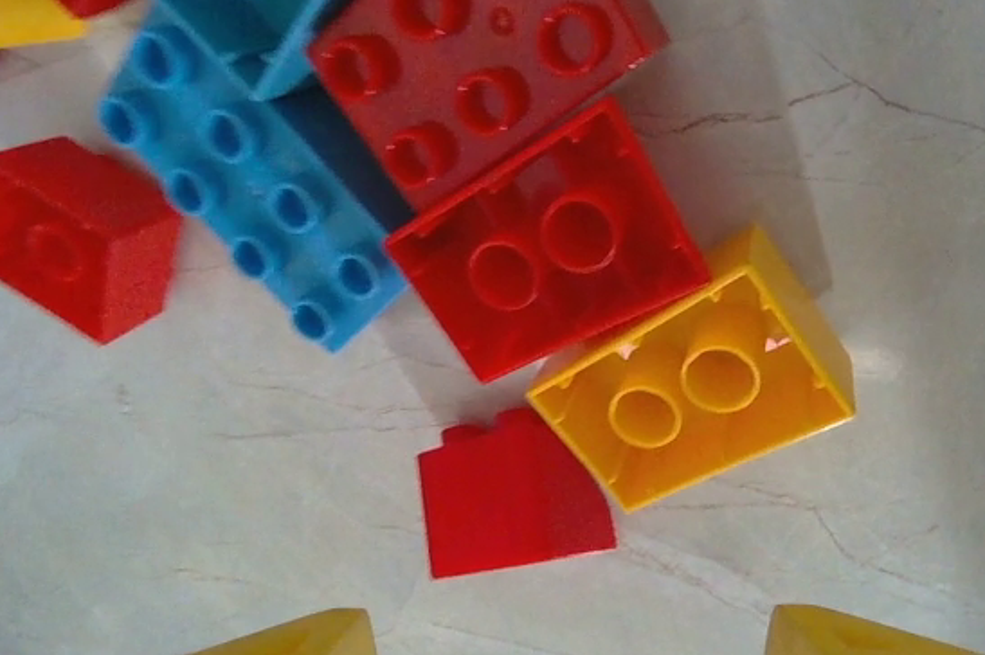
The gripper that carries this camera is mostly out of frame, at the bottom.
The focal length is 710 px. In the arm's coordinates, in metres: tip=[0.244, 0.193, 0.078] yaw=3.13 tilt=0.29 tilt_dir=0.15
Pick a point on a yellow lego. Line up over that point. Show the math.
Yellow lego: at (731, 375)
Where the gripper would land: (636, 450)
Gap right in the picture: about 0.016 m
Gap up in the picture: about 0.018 m
Picture right, in the arm's axes = (cos(yaw), sin(yaw)) = (cos(3.13), sin(3.13)) = (-1.000, 0.012)
Picture up, in the arm's axes = (-sin(yaw), cos(yaw)) = (-0.012, -1.000)
Move = gap right * picture right + gap up * picture up = 0.016 * (-1.000, 0.012) + 0.018 * (-0.012, -1.000) = (-0.016, -0.018) m
Goal = tip + move = (0.244, 0.193) + (-0.016, -0.018) = (0.228, 0.175) m
Distance to move = sqrt((-0.016)^2 + (-0.018)^2) = 0.024 m
Lined up before the move (within 0.02 m)? 0.024 >= 0.02, so no
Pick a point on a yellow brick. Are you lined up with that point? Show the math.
Yellow brick: at (27, 15)
Where the gripper would land: (636, 450)
Gap right in the picture: about -0.116 m
Gap up in the picture: about 0.074 m
Picture right, in the arm's axes = (cos(yaw), sin(yaw)) = (cos(3.13), sin(3.13)) = (-1.000, 0.012)
Picture up, in the arm's axes = (-sin(yaw), cos(yaw)) = (-0.012, -1.000)
Move = gap right * picture right + gap up * picture up = -0.116 * (-1.000, 0.012) + 0.074 * (-0.012, -1.000) = (0.115, -0.075) m
Goal = tip + move = (0.244, 0.193) + (0.115, -0.075) = (0.359, 0.118) m
Distance to move = sqrt(0.115^2 + (-0.075)^2) = 0.137 m
Lined up (within 0.02 m)? 0.137 >= 0.02, so no
